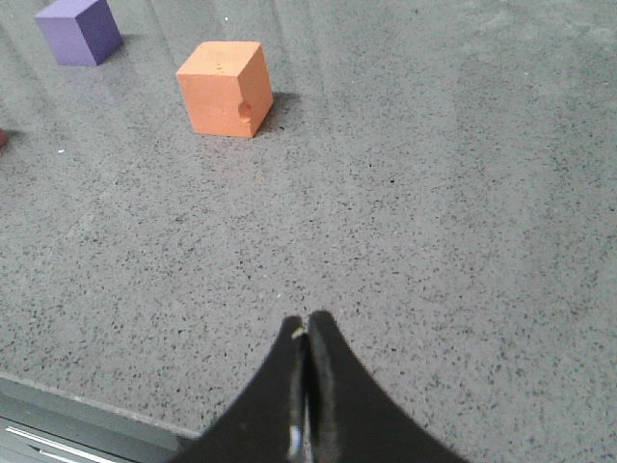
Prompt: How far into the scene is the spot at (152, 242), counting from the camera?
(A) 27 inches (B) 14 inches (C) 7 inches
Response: B

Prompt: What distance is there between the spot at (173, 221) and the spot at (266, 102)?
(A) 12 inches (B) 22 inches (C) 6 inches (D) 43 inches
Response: C

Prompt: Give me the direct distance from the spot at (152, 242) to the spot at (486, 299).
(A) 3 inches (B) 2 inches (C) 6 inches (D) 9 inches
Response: D

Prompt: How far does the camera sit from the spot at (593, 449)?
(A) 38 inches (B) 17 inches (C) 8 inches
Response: C

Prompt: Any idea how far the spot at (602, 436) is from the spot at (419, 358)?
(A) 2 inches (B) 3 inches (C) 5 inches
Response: B

